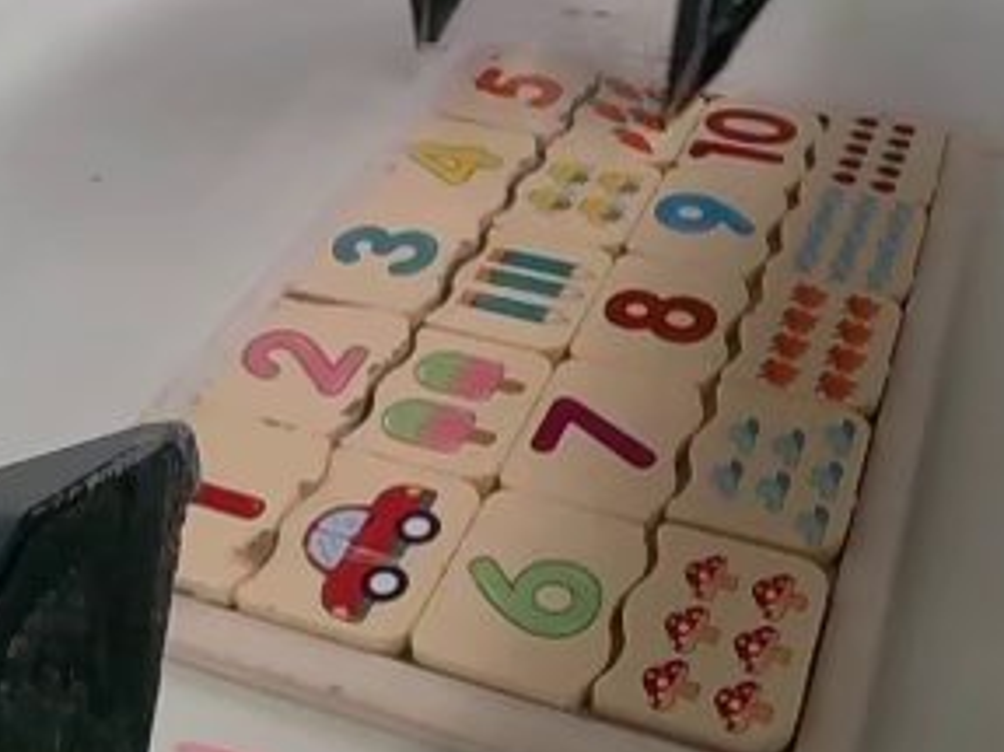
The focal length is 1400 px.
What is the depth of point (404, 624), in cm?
20.6
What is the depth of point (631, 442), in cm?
23.7
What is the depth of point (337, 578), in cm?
21.3
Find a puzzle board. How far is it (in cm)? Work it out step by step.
Position in the image: (589, 389)
Endpoints: (226, 328), (907, 501)
Span in pixels = sqrt((907 - 226)**2 + (501 - 328)**2) = 703 px
Actual span ~ 12.7 cm
Depth = focal length * actual span / span in pixels = 1400 * 12.7 / 703 = 25.3 cm
